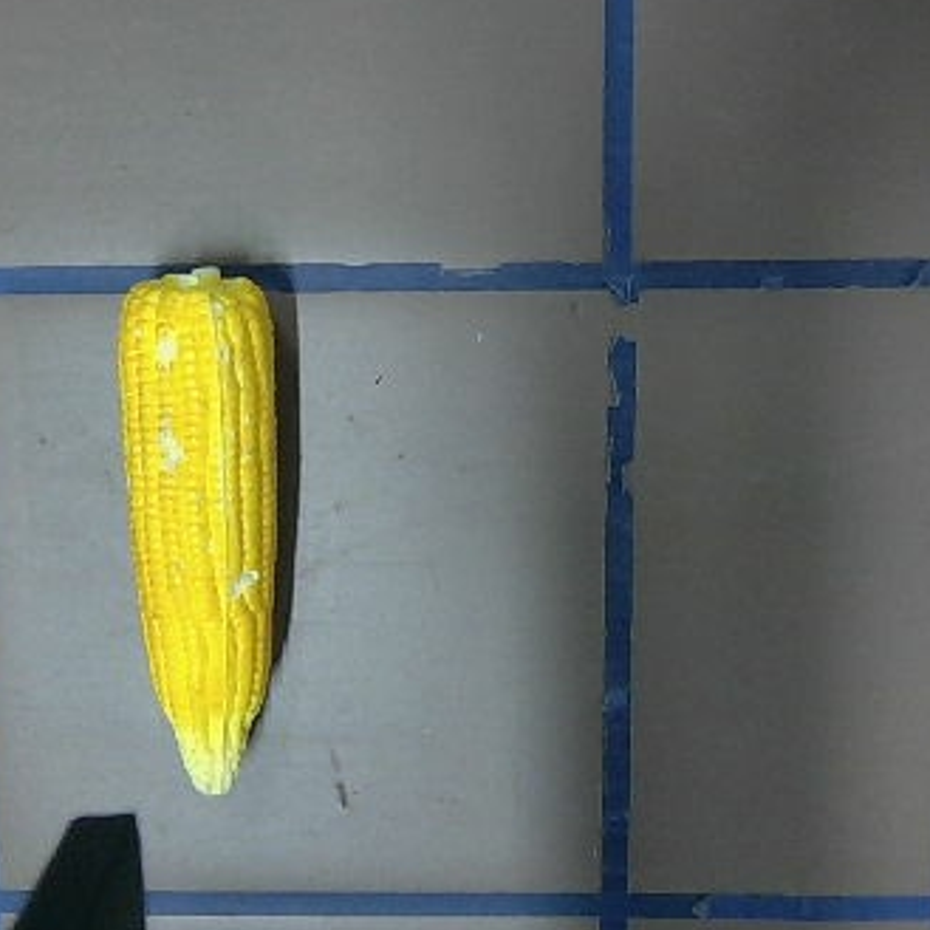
The distance separating the corn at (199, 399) from the fingertips is 280 millimeters.
